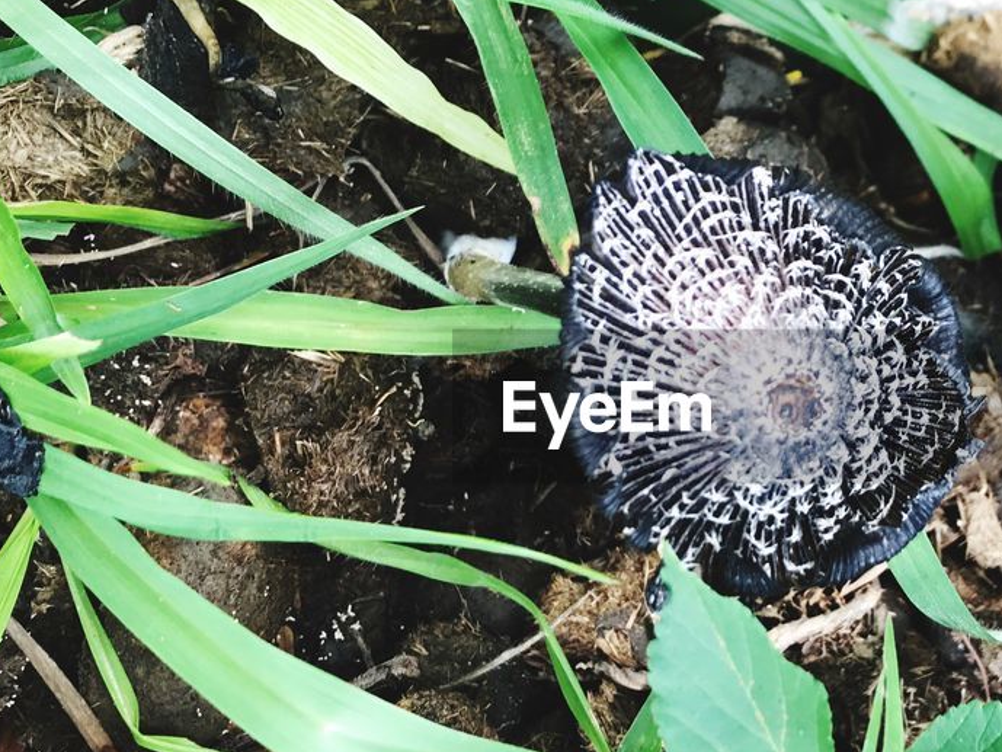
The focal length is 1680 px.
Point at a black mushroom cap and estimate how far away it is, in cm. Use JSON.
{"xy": [767, 373], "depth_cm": 20.0}
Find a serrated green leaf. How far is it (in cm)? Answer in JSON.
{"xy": [742, 716], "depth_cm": 15.8}
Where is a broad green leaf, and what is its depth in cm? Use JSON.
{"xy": [352, 713], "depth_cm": 16.4}
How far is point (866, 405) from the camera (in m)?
0.204
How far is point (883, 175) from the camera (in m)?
0.247
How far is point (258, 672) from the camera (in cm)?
16.5
